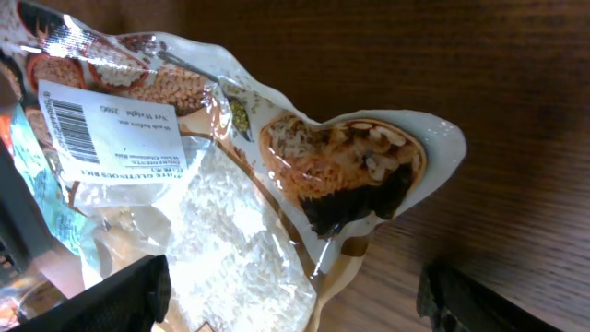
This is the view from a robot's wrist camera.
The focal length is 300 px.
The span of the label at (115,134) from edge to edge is 5 cm.
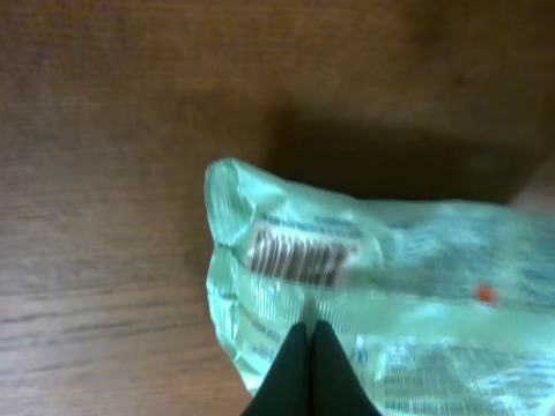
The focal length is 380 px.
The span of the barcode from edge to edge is 1 cm.
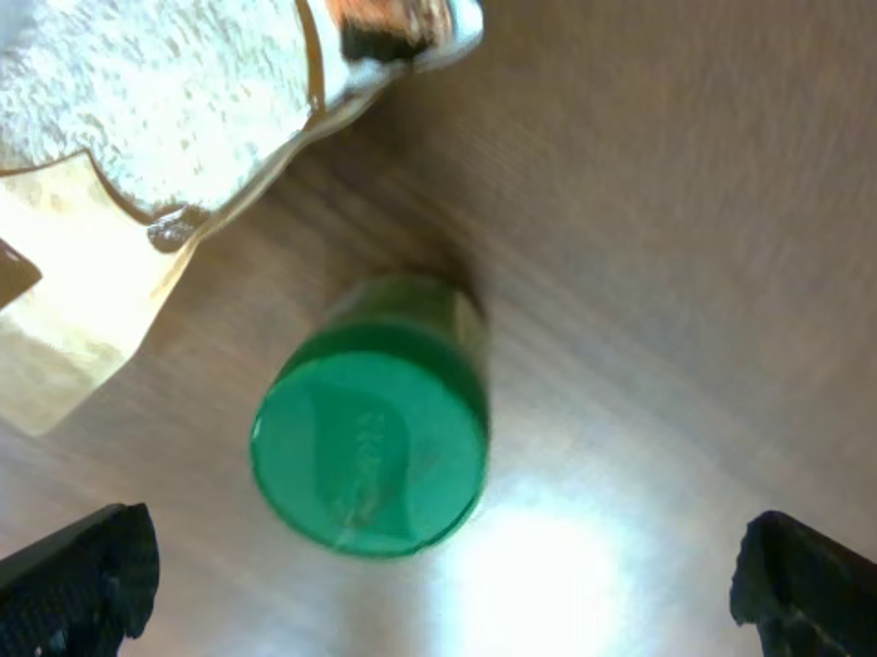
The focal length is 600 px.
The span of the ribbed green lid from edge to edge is 6 cm.
